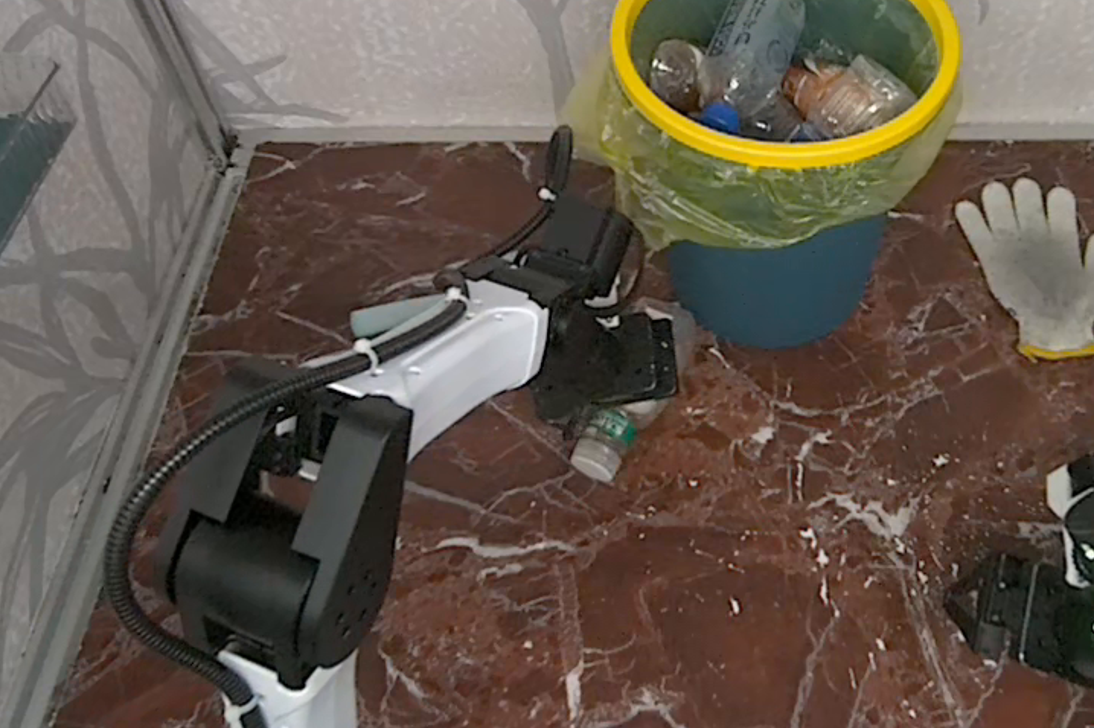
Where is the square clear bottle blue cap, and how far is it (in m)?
(761, 23), 0.937 m
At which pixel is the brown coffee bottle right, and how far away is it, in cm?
(844, 99), 86.9 cm
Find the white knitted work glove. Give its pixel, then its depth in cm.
(1058, 279), 110.5 cm
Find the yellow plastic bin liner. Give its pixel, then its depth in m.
(674, 194), 0.880 m
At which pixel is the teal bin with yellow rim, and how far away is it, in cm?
(779, 297), 110.5 cm
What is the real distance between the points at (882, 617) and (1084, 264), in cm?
43.0
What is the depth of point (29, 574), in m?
0.94
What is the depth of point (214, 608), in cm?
52.2
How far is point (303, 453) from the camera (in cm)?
56.3
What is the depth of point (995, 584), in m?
0.73
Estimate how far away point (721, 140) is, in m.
0.82
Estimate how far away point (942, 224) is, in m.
1.17
